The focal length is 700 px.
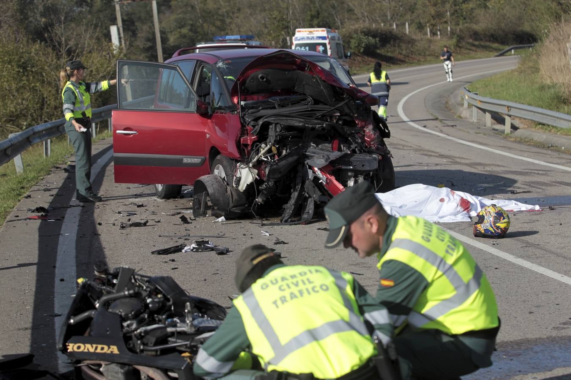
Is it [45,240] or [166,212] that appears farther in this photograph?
[166,212]

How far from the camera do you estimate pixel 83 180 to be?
1011 centimetres

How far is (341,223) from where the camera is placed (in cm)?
307

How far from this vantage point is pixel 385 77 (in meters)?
18.7

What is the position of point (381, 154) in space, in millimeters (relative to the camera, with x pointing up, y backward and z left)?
(444, -8805, -1210)

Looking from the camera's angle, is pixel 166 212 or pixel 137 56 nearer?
pixel 166 212

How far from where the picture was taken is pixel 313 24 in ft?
182

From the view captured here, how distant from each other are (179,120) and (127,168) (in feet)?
3.36

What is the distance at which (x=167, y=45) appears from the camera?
54.5 metres

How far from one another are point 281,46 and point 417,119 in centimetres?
3258

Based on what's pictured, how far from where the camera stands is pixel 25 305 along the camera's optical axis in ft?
19.0

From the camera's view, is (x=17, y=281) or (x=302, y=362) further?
(x=17, y=281)

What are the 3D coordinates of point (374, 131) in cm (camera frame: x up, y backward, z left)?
(73, -873, -111)

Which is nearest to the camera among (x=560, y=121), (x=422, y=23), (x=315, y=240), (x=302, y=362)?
(x=302, y=362)

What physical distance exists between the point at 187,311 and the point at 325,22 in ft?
186

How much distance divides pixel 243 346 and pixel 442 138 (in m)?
14.0

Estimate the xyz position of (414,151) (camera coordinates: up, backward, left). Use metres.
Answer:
(0.77, -14.17, -2.62)

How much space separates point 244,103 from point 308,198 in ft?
4.66

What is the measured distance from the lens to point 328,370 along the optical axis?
2.69 metres

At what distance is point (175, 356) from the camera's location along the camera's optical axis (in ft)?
11.6

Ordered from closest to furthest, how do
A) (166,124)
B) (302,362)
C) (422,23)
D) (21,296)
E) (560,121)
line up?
(302,362) → (21,296) → (166,124) → (560,121) → (422,23)

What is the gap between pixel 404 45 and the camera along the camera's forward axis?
56625mm

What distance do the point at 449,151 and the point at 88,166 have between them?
7.29 metres
